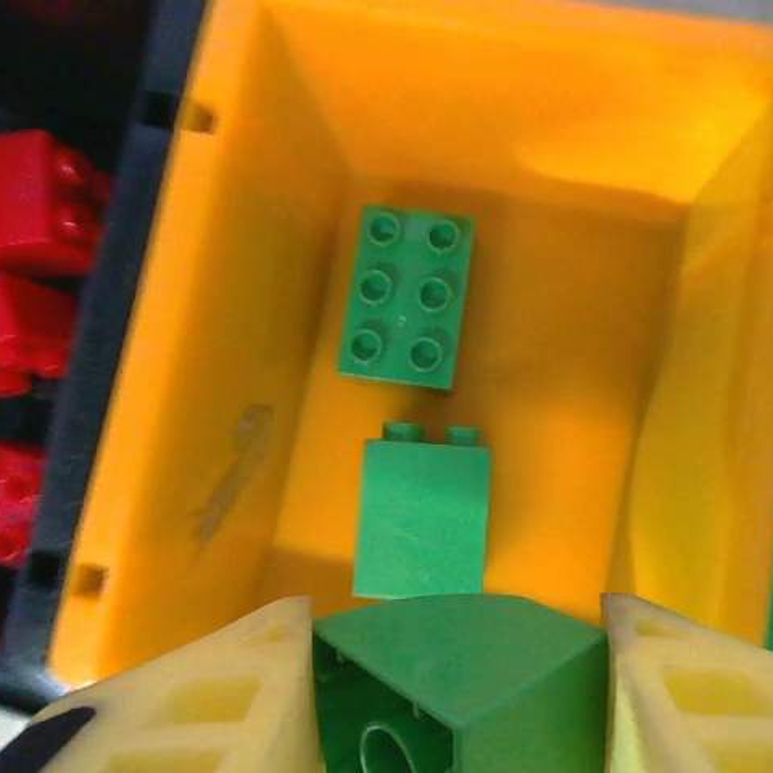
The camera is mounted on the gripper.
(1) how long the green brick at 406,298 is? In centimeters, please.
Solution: That's around 4.7 cm.
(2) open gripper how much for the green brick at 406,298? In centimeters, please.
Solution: Something like 3.0 cm.
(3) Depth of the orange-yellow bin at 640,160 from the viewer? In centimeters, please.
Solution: It's 15.1 cm away.
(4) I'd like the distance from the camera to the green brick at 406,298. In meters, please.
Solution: The green brick at 406,298 sits about 0.170 m away.
